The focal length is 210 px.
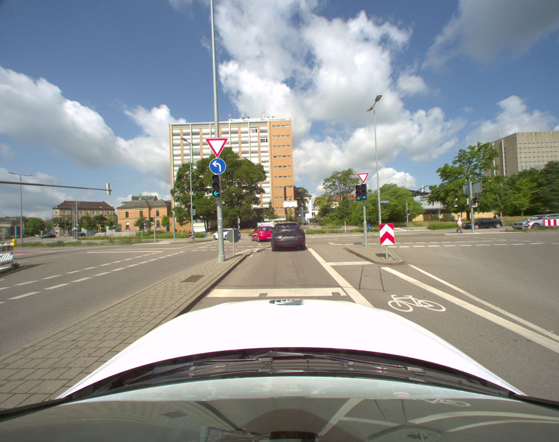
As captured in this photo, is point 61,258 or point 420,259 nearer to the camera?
point 420,259

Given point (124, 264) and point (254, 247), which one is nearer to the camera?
point (124, 264)

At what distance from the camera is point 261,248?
504 inches

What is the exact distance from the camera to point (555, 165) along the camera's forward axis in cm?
4010

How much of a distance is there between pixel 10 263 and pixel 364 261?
16.2 meters

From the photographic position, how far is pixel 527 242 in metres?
10.1

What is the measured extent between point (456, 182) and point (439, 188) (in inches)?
127

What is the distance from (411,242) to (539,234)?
957 centimetres

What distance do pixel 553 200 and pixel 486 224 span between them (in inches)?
1121

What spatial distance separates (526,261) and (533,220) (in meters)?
21.3

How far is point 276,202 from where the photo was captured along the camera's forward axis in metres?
73.5

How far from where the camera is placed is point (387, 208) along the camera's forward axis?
35823 mm

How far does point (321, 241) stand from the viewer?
52.1 ft

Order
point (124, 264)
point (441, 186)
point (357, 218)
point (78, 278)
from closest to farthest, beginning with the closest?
1. point (78, 278)
2. point (124, 264)
3. point (441, 186)
4. point (357, 218)

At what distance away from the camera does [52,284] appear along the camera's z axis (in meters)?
6.04

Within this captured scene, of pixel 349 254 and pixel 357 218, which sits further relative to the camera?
pixel 357 218

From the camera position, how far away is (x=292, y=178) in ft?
242

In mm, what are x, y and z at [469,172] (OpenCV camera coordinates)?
(36888, -9289, 41486)

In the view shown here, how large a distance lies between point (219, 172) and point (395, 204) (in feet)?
112

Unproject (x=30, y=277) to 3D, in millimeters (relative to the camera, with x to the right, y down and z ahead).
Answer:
(-9344, 2085, 7739)

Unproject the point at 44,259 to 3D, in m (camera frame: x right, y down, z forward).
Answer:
(-15.13, 2.51, 13.23)

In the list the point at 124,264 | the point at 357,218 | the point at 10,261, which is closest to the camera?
the point at 124,264

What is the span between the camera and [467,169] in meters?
41.6
